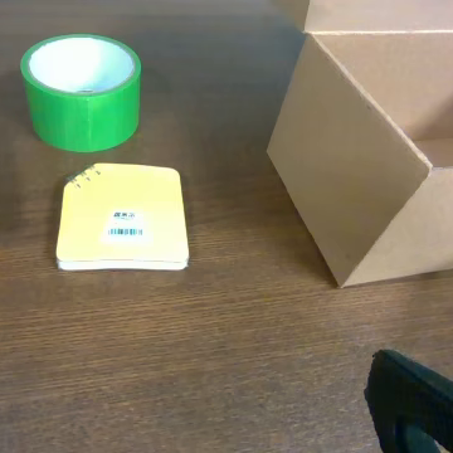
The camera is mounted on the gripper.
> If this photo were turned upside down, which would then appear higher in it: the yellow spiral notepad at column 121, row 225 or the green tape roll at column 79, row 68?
the yellow spiral notepad
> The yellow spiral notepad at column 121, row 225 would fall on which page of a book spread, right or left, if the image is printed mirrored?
right
